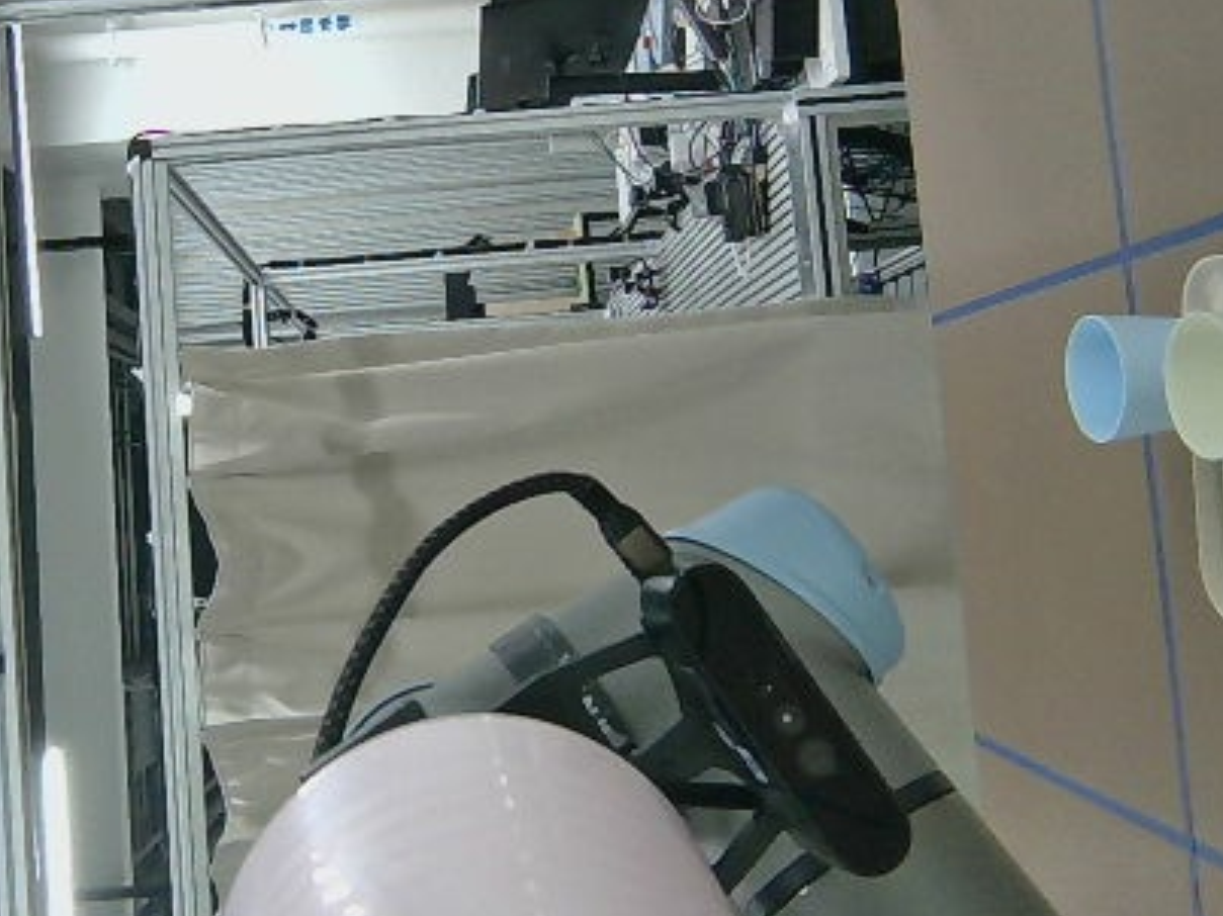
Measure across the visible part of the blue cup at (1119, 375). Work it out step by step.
True size ≈ 6.9 cm
Opposite edges: (1119, 316), (1119, 438)
Size in the image = 438 - 316 = 122 px
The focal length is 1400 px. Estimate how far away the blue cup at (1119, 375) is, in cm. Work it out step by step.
Depth = focal length * true size / size in the image = 1400 * 6.9 / 122 = 79.2 cm
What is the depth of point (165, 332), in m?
1.968
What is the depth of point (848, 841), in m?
0.348
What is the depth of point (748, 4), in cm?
218.5
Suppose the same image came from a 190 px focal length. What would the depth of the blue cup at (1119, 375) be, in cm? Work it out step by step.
Depth = focal length * true size / size in the image = 190 * 6.9 / 122 = 10.7 cm
